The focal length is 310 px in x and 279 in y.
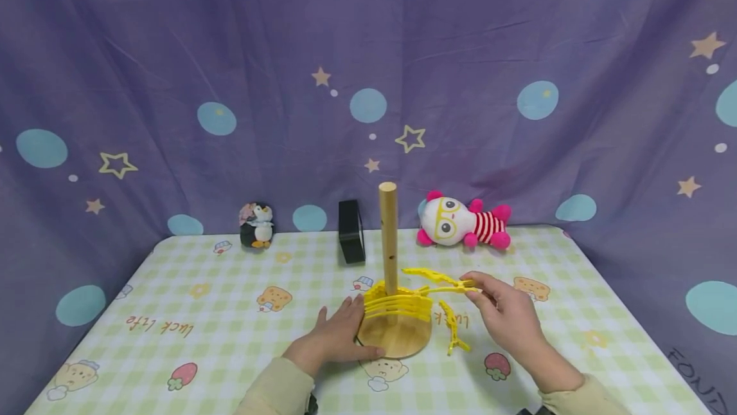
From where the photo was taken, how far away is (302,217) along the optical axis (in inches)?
29.97

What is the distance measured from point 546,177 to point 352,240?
44.0 cm

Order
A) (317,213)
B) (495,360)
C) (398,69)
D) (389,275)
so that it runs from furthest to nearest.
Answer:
1. (317,213)
2. (398,69)
3. (495,360)
4. (389,275)

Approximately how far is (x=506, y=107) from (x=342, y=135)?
0.329 metres

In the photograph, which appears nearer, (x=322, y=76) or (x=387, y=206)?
(x=387, y=206)

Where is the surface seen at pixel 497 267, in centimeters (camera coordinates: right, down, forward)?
(27.6, 14.4, 66.2)

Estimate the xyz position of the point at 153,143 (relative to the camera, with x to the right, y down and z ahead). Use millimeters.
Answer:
(-448, -147, 631)

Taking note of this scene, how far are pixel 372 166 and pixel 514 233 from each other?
0.386m

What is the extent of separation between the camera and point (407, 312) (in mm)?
498

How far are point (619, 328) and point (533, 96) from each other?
1.562ft

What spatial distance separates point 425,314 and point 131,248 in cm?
68.8

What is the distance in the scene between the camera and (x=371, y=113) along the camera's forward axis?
0.613 metres

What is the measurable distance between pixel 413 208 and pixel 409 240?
91 mm

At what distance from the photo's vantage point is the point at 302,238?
0.745 metres

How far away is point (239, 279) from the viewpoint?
2.123ft

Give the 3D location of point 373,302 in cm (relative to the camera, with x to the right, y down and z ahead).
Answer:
(0.7, 16.3, 47.1)

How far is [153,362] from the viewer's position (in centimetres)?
50.8

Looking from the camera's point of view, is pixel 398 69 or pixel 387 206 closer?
pixel 387 206

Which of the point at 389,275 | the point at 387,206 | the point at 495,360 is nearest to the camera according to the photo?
the point at 387,206

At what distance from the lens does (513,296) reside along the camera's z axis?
39.5cm

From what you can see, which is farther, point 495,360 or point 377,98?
point 377,98

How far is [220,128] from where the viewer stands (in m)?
0.621

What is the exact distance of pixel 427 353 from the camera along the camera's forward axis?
505mm
